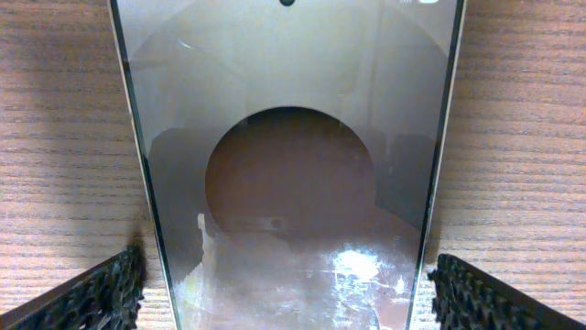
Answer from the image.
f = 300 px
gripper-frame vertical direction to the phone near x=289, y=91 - up
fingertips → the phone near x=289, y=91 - 6 cm
